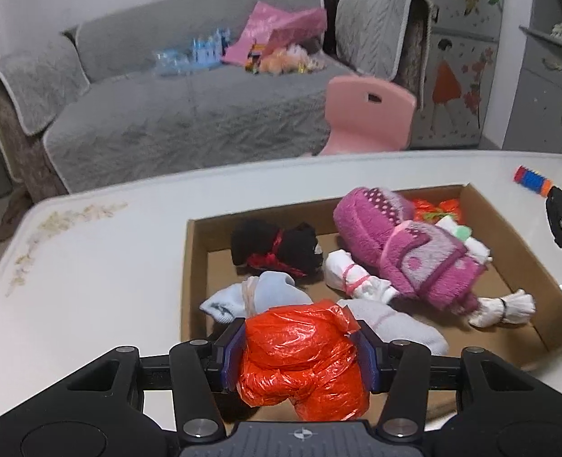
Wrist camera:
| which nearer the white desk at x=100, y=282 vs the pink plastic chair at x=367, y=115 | The white desk. |
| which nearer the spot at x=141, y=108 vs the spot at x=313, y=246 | The spot at x=313, y=246. |
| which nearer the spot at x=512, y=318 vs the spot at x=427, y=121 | The spot at x=512, y=318. |
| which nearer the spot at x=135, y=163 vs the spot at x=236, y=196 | The spot at x=236, y=196. |
